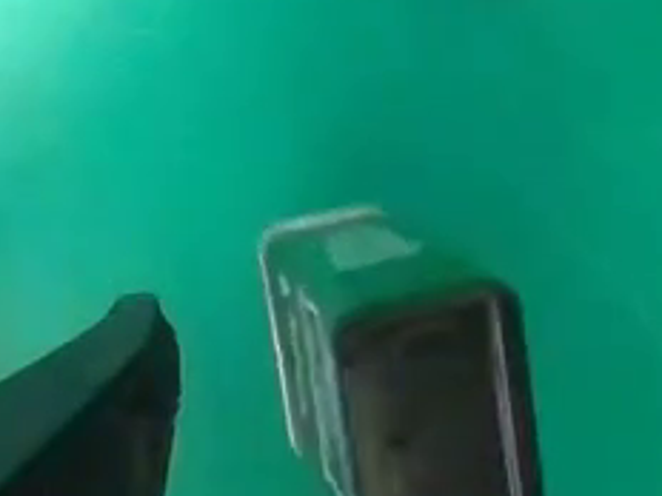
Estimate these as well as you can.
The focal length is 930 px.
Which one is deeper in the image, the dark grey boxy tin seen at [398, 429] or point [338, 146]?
Point [338, 146]
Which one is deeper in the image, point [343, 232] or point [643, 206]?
Point [643, 206]
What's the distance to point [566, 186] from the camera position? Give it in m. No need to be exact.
0.23m
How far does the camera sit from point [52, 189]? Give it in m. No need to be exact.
0.21m
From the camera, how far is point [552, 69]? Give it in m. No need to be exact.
0.23m
